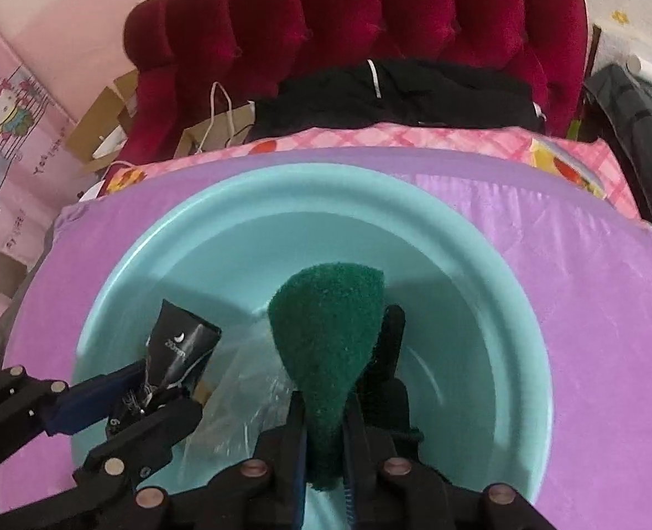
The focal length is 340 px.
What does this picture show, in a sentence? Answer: It shows a black robotic gripper with a green scouring pad over a turquoise basin, in a room with a tufted red seat or headboard behind.
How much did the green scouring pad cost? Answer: I can't tell its price from the photo.
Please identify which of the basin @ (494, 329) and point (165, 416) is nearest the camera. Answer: point (165, 416)
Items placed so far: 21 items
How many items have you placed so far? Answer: I have placed 21 items so far.
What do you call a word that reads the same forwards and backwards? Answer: A palindrome.
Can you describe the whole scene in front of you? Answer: My black gripper is over a light blue basin on a purple surface, with a green scrubbing pad between its jaws and a black packet and some clear plastic nearby. Behind the basin there is a pink checked cloth, dark fabric and a red tufted backrest, with some cardboard boxes to the left.
